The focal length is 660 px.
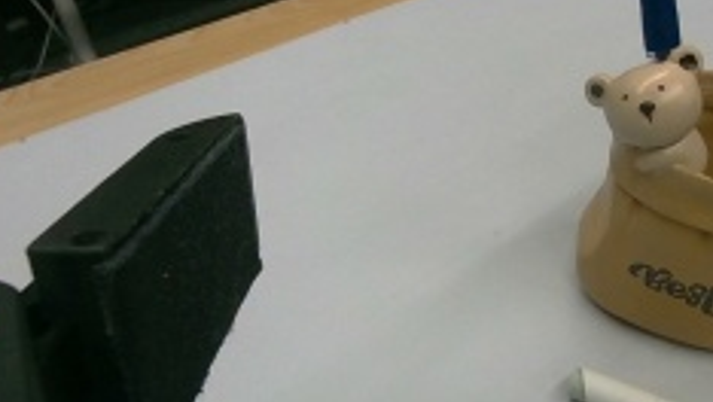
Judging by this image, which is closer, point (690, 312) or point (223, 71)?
point (690, 312)

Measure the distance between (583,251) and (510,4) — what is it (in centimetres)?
25.3

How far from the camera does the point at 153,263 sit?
0.259ft

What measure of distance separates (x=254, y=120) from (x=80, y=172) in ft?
0.289

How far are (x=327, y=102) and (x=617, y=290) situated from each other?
0.203m

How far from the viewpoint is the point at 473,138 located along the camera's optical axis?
336 millimetres

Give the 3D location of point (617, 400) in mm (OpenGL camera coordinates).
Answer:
(86, -66, -210)

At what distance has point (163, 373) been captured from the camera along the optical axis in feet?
0.269

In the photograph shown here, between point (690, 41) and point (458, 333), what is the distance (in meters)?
0.261

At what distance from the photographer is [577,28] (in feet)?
1.342

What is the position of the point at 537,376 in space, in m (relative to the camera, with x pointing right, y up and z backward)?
(0.065, -0.062, -0.230)

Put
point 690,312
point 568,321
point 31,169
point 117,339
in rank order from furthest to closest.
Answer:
point 31,169, point 568,321, point 690,312, point 117,339

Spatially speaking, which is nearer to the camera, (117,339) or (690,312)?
(117,339)

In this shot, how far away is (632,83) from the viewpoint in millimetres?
185

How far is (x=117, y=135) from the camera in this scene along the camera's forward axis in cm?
37.4

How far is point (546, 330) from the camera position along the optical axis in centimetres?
24.3

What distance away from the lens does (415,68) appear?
0.391m

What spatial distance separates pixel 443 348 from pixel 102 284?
0.617 ft

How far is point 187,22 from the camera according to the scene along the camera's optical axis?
1870 mm

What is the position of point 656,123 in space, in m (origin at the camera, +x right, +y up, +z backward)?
(0.086, 0.022, -0.180)

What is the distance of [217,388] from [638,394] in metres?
0.146

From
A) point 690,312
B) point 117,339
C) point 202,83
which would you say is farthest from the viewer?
point 202,83

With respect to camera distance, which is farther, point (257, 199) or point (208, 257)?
point (257, 199)
